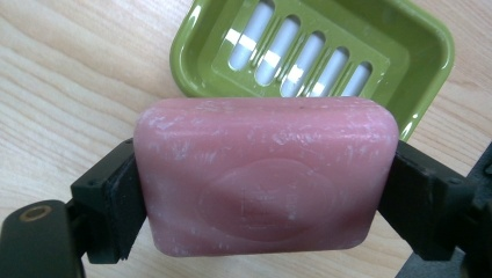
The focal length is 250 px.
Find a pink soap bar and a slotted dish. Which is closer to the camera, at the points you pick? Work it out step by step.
Pink soap bar: at (267, 174), depth: about 6.7 cm
Slotted dish: at (325, 48), depth: about 14.6 cm
Depths: 6.7 < 14.6
Answer: pink soap bar
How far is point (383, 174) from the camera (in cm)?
7.2
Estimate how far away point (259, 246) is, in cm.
7.8
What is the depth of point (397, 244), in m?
0.171
